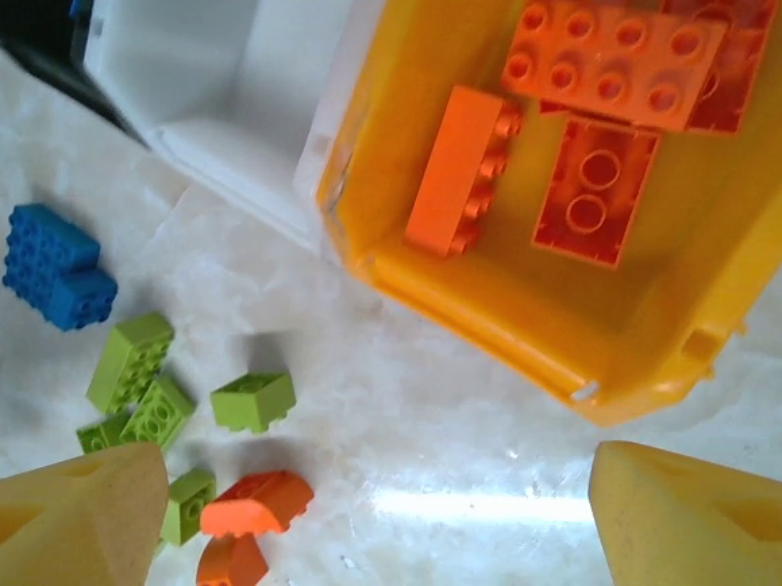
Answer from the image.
**Suppose the robot wants the orange-yellow bin near (511, 316) to leave its view as fast as possible. Should it rotate the camera left or right?**
Left

**With sorted(objs, key=lambda o: o.x), would the white bin near (200, 19) appear before or after a detection at the image's centre column?**
Before

